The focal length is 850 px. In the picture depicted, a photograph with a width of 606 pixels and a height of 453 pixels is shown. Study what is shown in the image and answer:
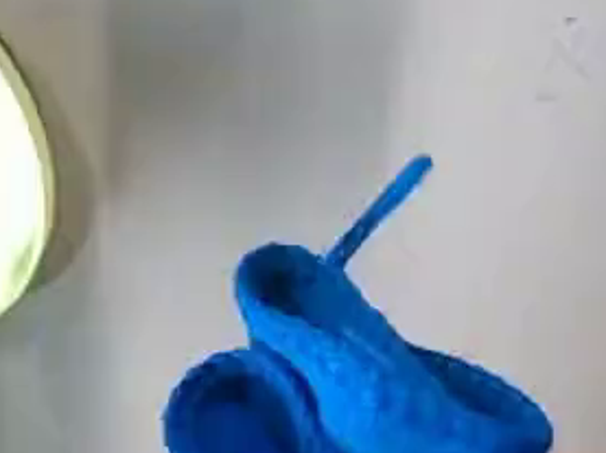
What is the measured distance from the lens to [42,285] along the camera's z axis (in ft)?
1.42

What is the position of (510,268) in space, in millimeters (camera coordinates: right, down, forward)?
(83, 16, 330)

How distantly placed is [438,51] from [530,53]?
0.110ft

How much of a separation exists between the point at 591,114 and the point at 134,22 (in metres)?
0.18

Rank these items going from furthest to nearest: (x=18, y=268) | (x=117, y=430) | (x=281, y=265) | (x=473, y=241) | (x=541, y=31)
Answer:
(x=117, y=430)
(x=18, y=268)
(x=473, y=241)
(x=541, y=31)
(x=281, y=265)

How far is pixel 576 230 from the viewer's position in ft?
1.03

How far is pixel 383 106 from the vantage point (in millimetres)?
327

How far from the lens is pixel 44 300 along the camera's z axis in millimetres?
435

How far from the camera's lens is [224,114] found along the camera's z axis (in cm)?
35.7

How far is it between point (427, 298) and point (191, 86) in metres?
0.13

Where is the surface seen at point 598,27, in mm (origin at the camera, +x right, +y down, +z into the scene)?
(101, -69, 285)

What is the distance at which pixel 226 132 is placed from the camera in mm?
359

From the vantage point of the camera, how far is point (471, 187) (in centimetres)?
32.5

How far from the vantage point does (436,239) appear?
1.111 ft

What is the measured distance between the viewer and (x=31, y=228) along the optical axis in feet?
1.32

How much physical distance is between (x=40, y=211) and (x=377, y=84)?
168 mm

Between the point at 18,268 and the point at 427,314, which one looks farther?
the point at 18,268

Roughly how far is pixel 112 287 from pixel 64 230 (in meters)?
0.03

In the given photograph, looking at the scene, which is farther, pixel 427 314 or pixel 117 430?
pixel 117 430

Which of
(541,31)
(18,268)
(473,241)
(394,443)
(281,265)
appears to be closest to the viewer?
(394,443)

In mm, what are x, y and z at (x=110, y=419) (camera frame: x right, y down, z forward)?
(-98, 100, 450)

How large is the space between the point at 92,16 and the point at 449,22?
0.15m

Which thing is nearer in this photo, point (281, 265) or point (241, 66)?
point (281, 265)
